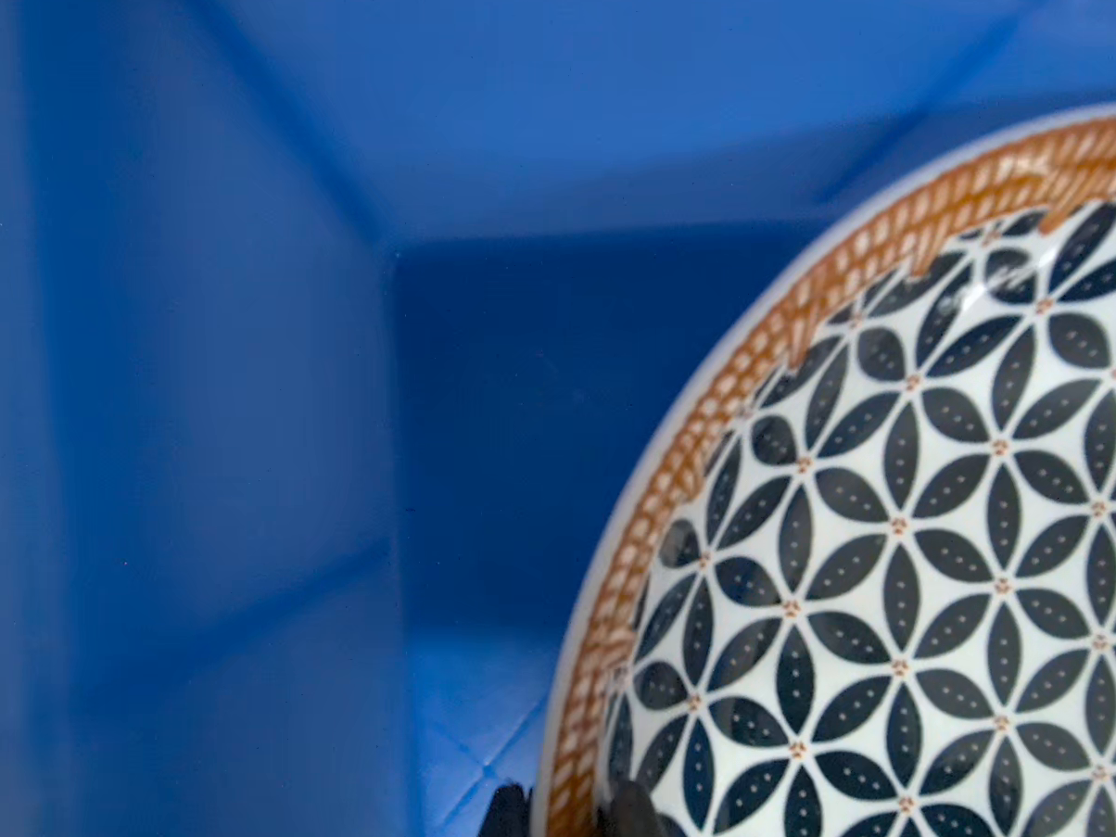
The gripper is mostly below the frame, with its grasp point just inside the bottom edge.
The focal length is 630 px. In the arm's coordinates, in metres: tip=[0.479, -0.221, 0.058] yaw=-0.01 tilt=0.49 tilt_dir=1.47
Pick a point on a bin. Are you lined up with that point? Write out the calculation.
Bin: pixel (489, 131)
Spot straight below the gripper: (559, 830)
Offset right in the picture ≈ -0.010 m
Offset up in the picture ≈ 0.095 m
Picture right, in the arm's axes = (cos(yaw), sin(yaw)) = (cos(-0.01), sin(-0.01)) = (1.000, -0.010)
Picture up, in the arm's axes = (-sin(yaw), cos(yaw)) = (0.010, 1.000)
Move = offset right × picture right + offset up × picture up = -0.010 × (1.000, -0.010) + 0.095 × (0.010, 1.000) = (-0.009, 0.095) m
Goal = tip + move = (0.479, -0.221) + (-0.009, 0.095) = (0.470, -0.126) m
Distance to move = √((-0.009)² + 0.095²) = 0.095 m
Lined up (within 0.02 m)? 0.095 ≥ 0.02, so no
